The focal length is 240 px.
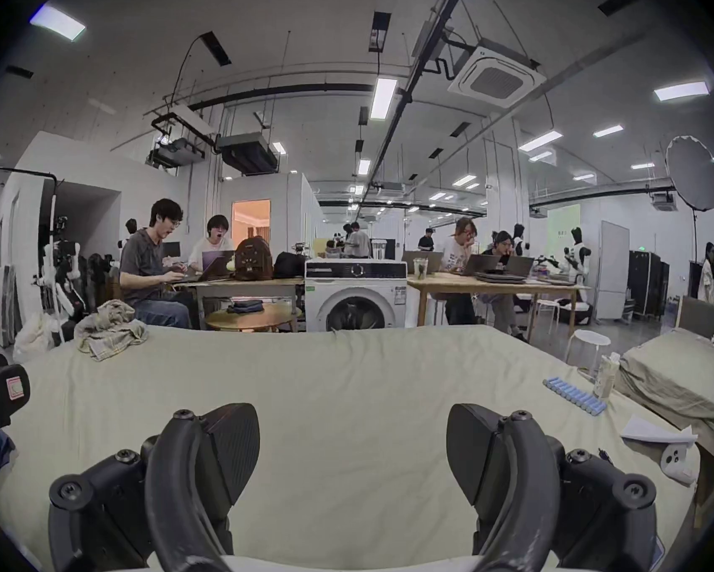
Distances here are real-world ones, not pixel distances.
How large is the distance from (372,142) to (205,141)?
5.15 m

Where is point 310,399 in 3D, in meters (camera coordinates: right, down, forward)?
(-0.101, 0.247, 0.474)

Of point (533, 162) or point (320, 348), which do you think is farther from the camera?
point (533, 162)

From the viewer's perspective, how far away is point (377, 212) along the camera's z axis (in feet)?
26.67

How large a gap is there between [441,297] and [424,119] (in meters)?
6.41

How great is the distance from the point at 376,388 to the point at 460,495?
325 millimetres

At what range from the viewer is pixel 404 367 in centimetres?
63.7

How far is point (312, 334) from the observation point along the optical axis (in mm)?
939

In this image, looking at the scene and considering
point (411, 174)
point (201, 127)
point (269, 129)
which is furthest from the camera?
point (411, 174)

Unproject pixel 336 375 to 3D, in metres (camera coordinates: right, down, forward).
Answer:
(-0.052, 0.233, 0.588)

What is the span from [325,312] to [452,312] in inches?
49.98

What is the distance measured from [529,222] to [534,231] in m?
0.53

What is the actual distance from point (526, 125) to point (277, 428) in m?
8.34

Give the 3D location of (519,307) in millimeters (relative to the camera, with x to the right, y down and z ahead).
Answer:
(2807, 329, 3517)

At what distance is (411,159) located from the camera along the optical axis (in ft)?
26.09

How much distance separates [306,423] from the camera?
0.39m

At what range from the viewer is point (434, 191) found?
26.341 ft

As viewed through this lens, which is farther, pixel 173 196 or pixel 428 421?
pixel 173 196

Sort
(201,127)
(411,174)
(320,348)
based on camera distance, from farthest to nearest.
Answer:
(411,174)
(201,127)
(320,348)

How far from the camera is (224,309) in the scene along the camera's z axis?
6.273ft

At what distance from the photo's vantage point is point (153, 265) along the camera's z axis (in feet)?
4.12

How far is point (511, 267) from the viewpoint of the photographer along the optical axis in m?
1.79

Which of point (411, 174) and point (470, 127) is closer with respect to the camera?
point (470, 127)
